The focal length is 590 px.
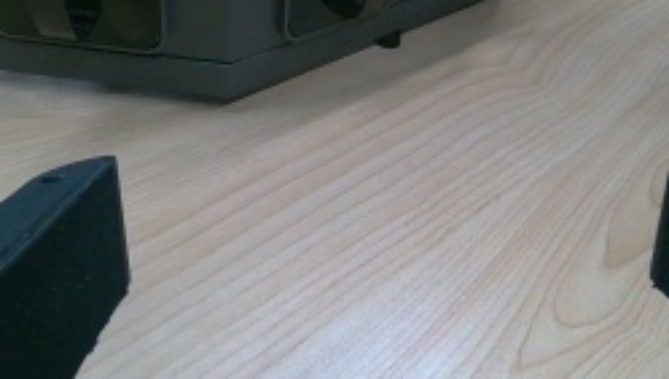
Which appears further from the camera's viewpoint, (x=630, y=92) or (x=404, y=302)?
(x=630, y=92)

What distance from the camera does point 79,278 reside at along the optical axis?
82 millimetres

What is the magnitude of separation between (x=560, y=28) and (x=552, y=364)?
0.316 m

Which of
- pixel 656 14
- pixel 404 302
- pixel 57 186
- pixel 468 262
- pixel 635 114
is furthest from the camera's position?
pixel 656 14

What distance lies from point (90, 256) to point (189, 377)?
15.5 cm

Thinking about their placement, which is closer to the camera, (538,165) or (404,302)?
(404,302)

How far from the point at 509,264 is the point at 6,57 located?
0.962 ft

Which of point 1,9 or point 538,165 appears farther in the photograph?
point 538,165

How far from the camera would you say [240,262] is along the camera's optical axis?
267 millimetres

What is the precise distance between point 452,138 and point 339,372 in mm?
168

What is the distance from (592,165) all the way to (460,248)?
116 millimetres

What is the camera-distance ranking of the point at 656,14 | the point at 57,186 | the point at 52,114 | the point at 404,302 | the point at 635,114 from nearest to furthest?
the point at 57,186
the point at 404,302
the point at 52,114
the point at 635,114
the point at 656,14

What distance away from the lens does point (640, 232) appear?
1.008 ft

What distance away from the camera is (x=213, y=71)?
0.325 m

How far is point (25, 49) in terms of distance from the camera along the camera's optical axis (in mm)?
318

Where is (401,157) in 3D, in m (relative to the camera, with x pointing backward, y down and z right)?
(-0.332, -0.019, 0.038)

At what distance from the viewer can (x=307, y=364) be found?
0.772ft

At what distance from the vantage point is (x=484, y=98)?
0.384 meters

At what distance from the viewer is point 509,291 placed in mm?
271

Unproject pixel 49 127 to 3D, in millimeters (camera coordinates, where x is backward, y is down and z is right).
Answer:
(-317, -34, -157)

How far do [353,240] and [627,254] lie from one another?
13.8 centimetres

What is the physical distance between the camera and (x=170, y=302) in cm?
24.8

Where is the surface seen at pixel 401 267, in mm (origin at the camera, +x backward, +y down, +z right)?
(-275, 36, 31)
